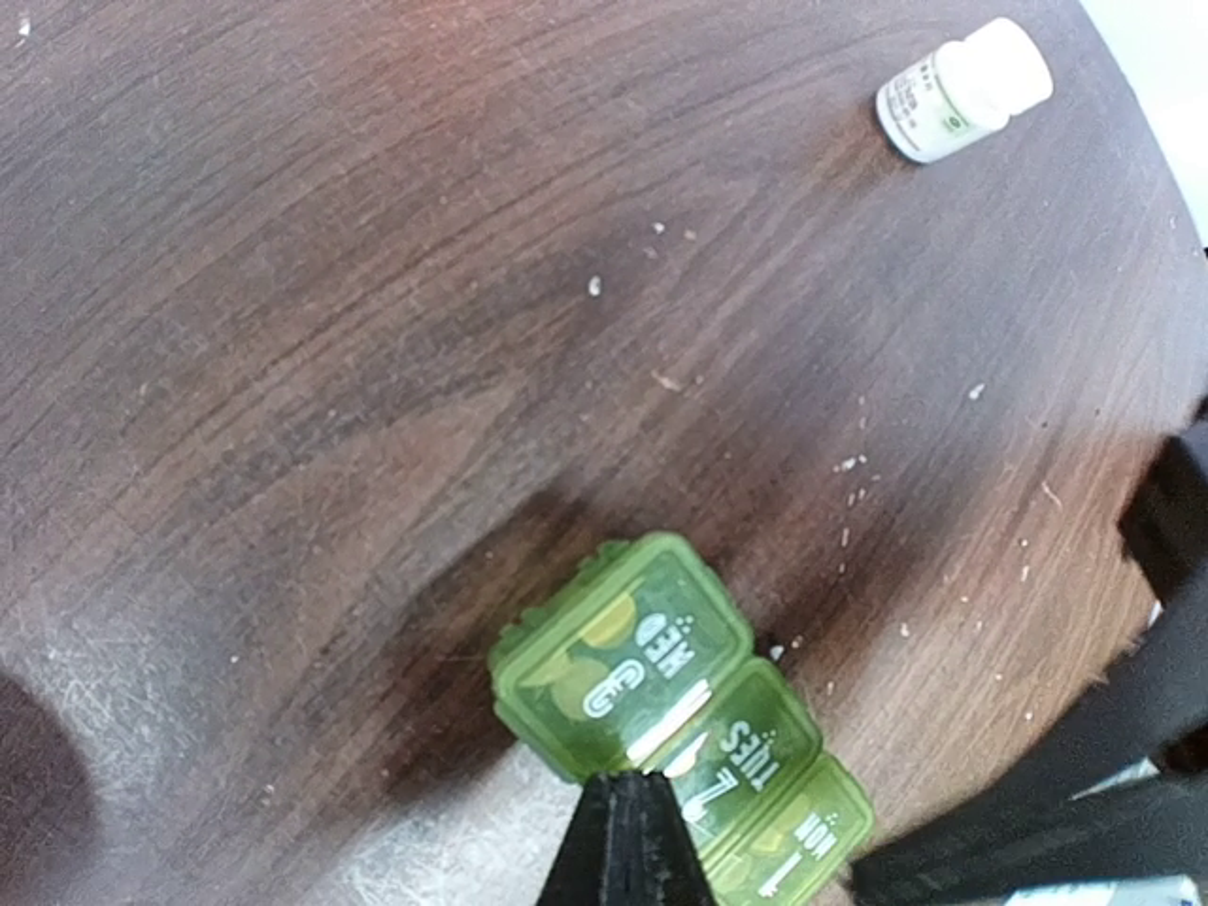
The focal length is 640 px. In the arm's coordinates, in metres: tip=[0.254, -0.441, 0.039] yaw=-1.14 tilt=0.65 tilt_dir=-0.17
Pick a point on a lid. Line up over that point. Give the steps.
Lid: pixel (606, 671)
Spot straight below the gripper: (570, 747)
Gap right in the image ≈ -0.002 m
Gap up in the image ≈ 0.022 m
Image right, in the arm's axes = (cos(yaw), sin(yaw)) = (cos(-1.14), sin(-1.14)) = (0.418, -0.909)
Image up, in the arm's axes = (-sin(yaw), cos(yaw)) = (0.909, 0.418)
Move = gap right × image right + gap up × image up = -0.002 × (0.418, -0.909) + 0.022 × (0.909, 0.418) = (0.019, 0.011) m
Target = tip + move = (0.254, -0.441) + (0.019, 0.011) = (0.273, -0.430) m
Length of the move = √(0.019² + 0.011²) = 0.022 m
Lined up to begin with (within 0.02 m)? 0.022 ≥ 0.02, so no
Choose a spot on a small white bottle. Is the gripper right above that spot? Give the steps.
Small white bottle: pixel (963, 93)
Spot straight below the gripper: (570, 747)
Gap right in the image ≈ 0.096 m
Gap up in the image ≈ 0.162 m
Image right, in the arm's axes = (cos(yaw), sin(yaw)) = (cos(-1.14), sin(-1.14)) = (0.418, -0.909)
Image up, in the arm's axes = (-sin(yaw), cos(yaw)) = (0.909, 0.418)
Move = gap right × image right + gap up × image up = 0.096 × (0.418, -0.909) + 0.162 × (0.909, 0.418) = (0.187, -0.020) m
Target = tip + move = (0.254, -0.441) + (0.187, -0.020) = (0.441, -0.461) m
Length of the move = √(0.187² + (-0.020)²) = 0.188 m
Lined up (within 0.02 m)? 0.188 ≥ 0.02, so no
